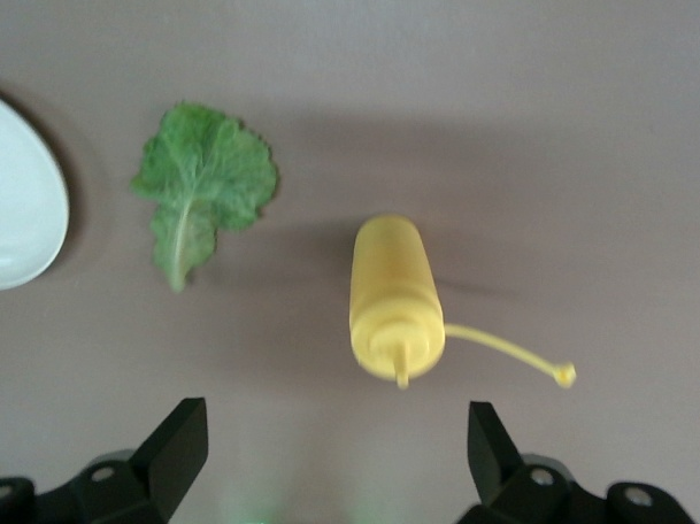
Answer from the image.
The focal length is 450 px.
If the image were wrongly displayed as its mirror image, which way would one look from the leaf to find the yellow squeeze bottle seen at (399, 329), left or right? left
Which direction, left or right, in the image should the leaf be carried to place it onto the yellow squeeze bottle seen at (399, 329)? right
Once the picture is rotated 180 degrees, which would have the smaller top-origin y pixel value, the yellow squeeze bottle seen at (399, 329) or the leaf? the yellow squeeze bottle
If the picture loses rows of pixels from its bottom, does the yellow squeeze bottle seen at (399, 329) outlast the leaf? no
